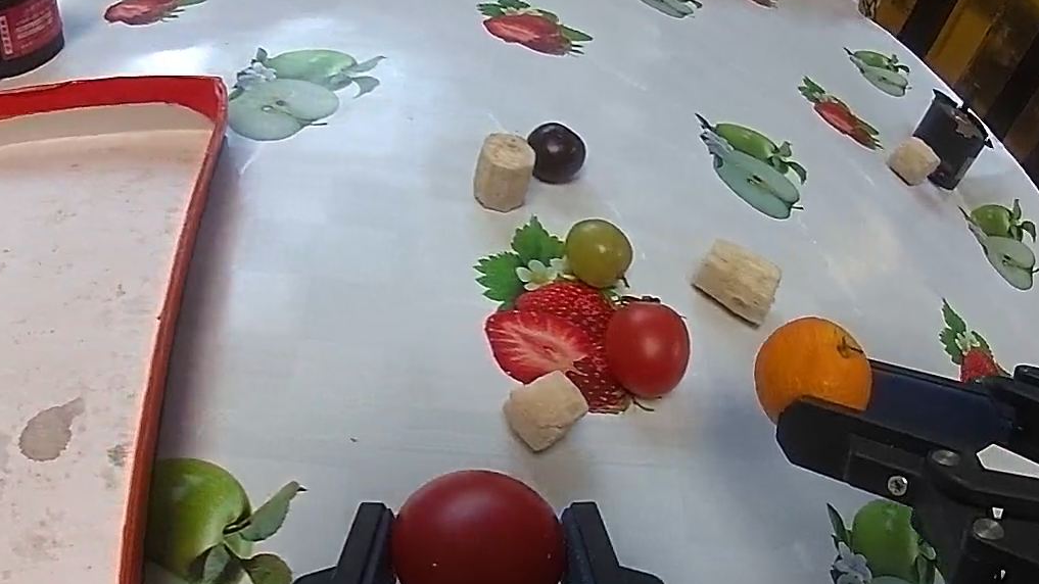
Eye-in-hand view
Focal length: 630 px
Which direction should the beige block near <549, 405> be pushed, away from the camera or toward the camera, so it ends up the same distance from the lens as the red tomato near <475, 539>? Return JSON.
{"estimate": "toward the camera"}
In a NumPy image array indexed as img[row, col] with row 0 at the top, is the row index of the red tomato near <475, 539> larger than that of the beige block near <549, 405>? Return JSON.
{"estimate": "yes"}
If an ultrasonic sensor beside the lens pinged both, which echo would return first: the red tomato near <475, 539> or the green grape near <595, 249>? Return JSON.
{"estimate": "the red tomato"}
